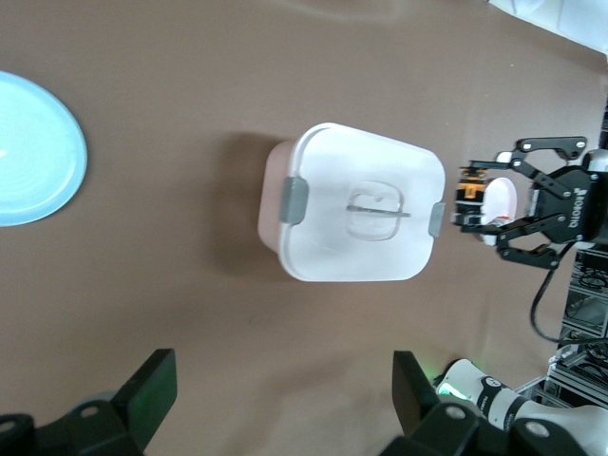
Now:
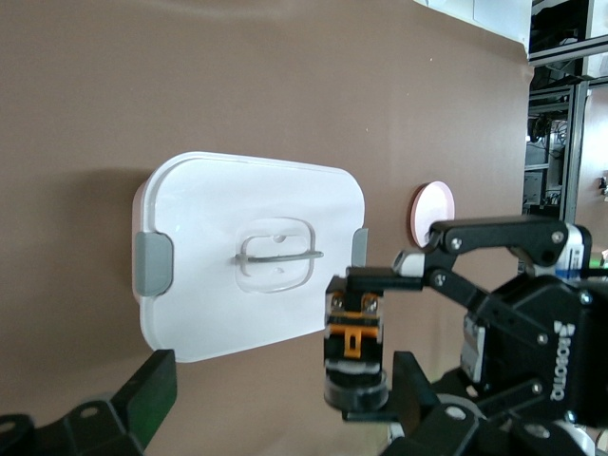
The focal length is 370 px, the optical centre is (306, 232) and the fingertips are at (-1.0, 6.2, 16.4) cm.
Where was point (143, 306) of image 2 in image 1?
[284, 231]
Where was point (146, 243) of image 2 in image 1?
[292, 185]
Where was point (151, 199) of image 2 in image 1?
[299, 152]
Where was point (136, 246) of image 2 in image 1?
[284, 187]
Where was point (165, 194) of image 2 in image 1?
[309, 150]
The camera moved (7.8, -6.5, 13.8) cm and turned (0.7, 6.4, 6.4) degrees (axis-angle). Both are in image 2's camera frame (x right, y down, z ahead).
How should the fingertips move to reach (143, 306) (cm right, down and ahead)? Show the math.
In image 1: (284, 231)
Lens distortion: small
With the camera's turn undone = (284, 231) rotated by (-0.7, -6.4, -6.4) degrees = (242, 240)
Parallax in x = 242 - 143 = 99 px
Pixels from centre = 242 - 306 = -64 px
Depth = (focal length · move right - pixels from centre · move ahead) / parallax = (370 · 7.8 - (-64) · 13.8) / 99 = (2886 - (-883.2)) / 99 = 3769.2 / 99 = 38.1 cm
Right of the camera = (x - centre x) · depth / focal length = (143 - 306) · 38.1 / 370 = -16.8 cm
Down from the camera = (y - centre y) · depth / focal length = (306 - 232) · 38.1 / 370 = 7.6 cm
From the fingertips = (right, down, depth) - fingertips = (-16.8, 7.6, 38.1) - (-1.0, 6.2, 16.4) = (-15.8, 1.4, 21.7) cm
Would the fingertips close on that exact spot? no
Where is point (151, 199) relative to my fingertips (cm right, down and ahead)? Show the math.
In image 1: (299, 152)
Lens distortion: small
With the camera's turn undone = (299, 152) rotated by (-0.7, -6.4, -6.4) degrees = (249, 160)
Parallax in x = 249 - 151 = 98 px
Pixels from centre = 249 - 306 = -57 px
Depth = (focal length · move right - pixels from centre · move ahead) / parallax = (370 · 7.8 - (-57) · 13.8) / 98 = (2886 - (-786.6)) / 98 = 3672.6 / 98 = 37.5 cm
Right of the camera ≈ -15.9 cm
Down from the camera ≈ -3.4 cm
From the fingertips = (right, down, depth) - fingertips = (-15.9, -3.4, 37.5) - (-1.0, 6.2, 16.4) = (-14.9, -9.6, 21.1) cm
Would the fingertips close on that exact spot? no
